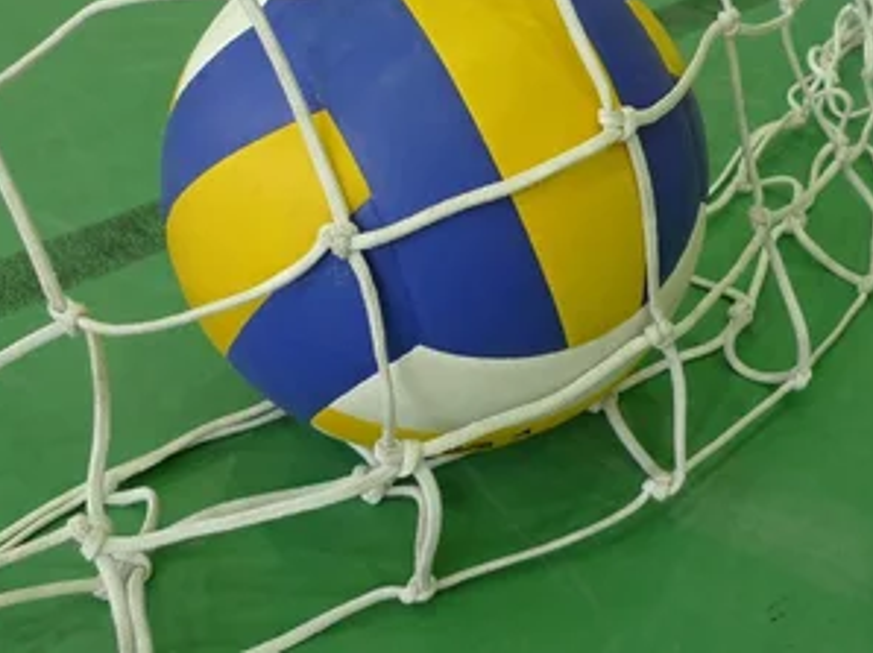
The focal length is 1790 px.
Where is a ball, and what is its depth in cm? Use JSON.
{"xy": [408, 150], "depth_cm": 66.7}
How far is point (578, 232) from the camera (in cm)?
68.7
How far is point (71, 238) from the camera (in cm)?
93.3
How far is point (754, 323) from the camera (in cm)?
87.9
